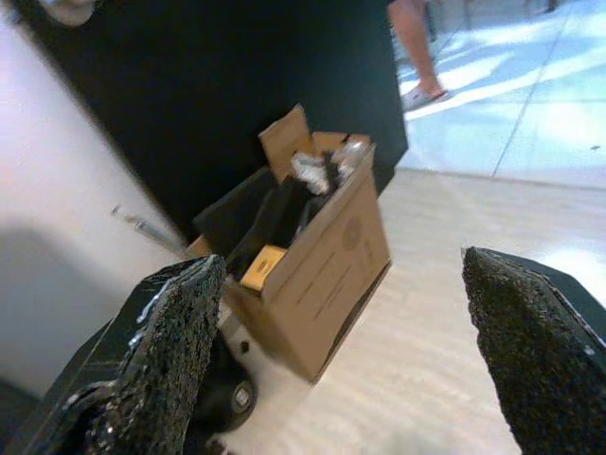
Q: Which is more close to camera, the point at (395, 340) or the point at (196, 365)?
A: the point at (196, 365)
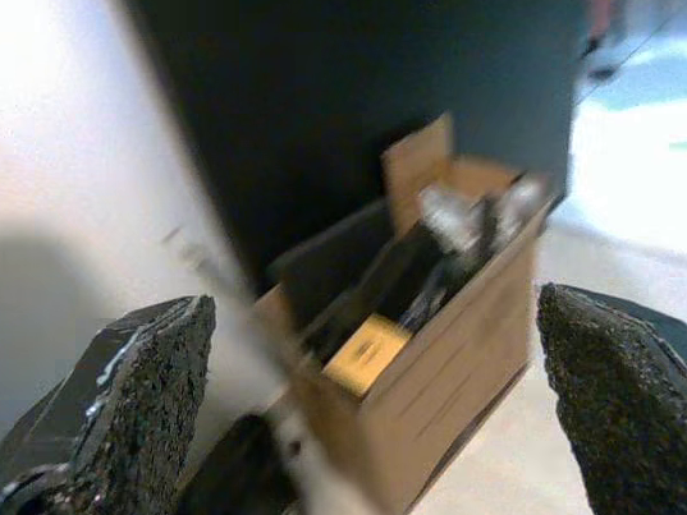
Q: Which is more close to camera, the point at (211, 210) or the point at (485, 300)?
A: the point at (211, 210)
